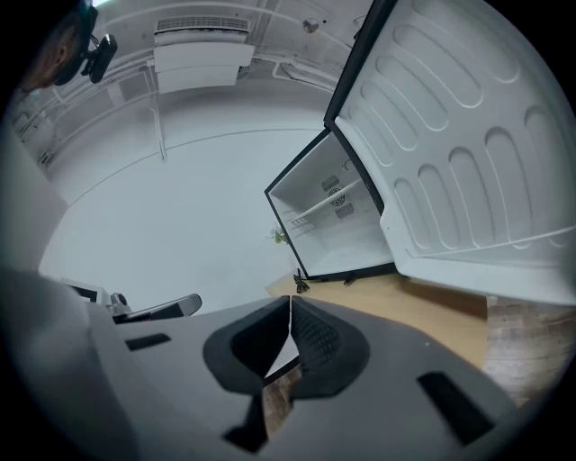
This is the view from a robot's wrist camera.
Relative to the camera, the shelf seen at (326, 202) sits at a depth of 18.6 in.
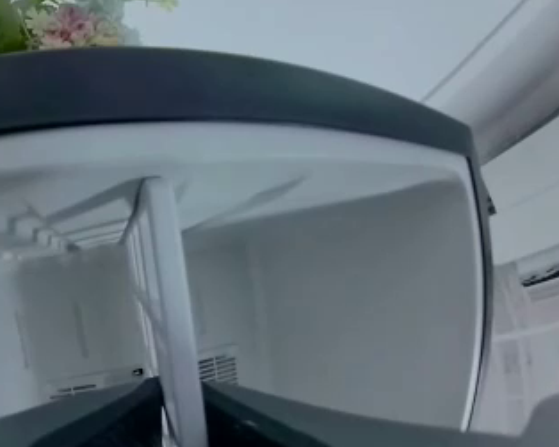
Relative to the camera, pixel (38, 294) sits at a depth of 6.6 in.
